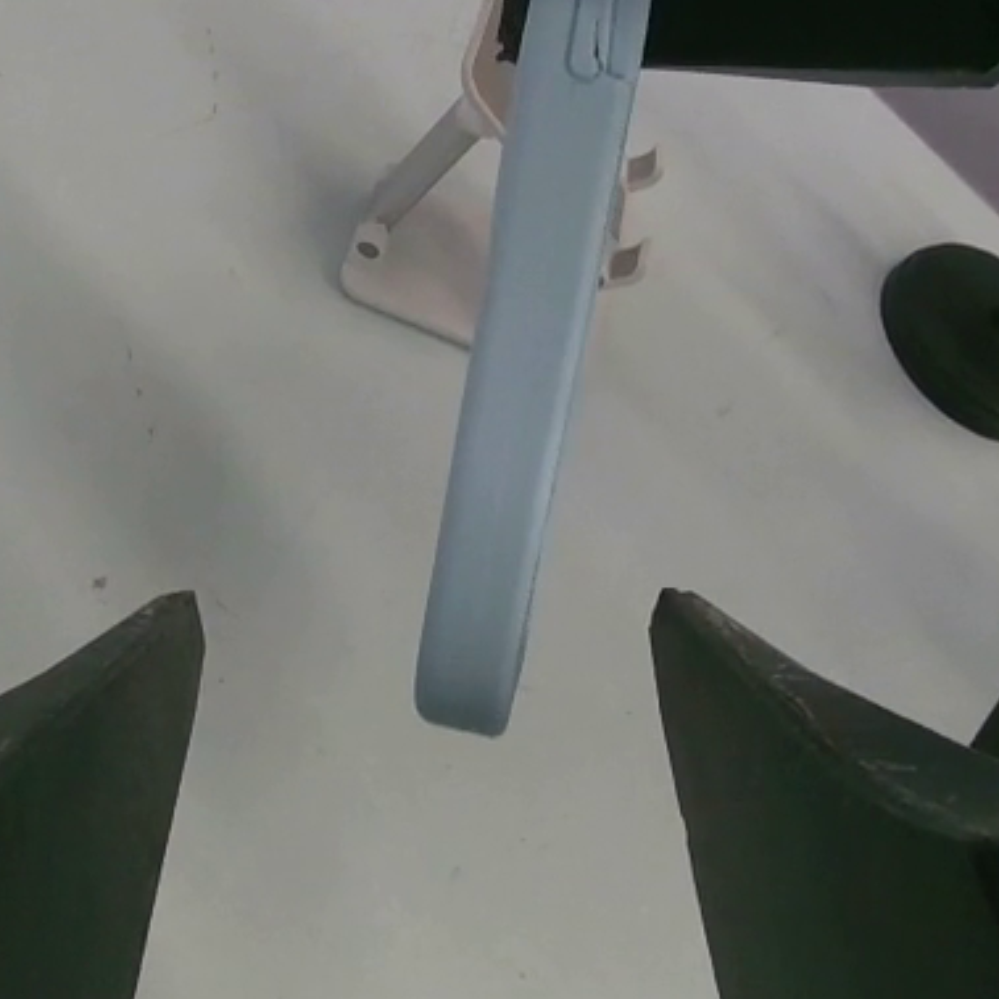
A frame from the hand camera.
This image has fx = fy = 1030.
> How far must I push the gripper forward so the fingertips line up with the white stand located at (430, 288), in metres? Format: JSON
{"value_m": 0.244}
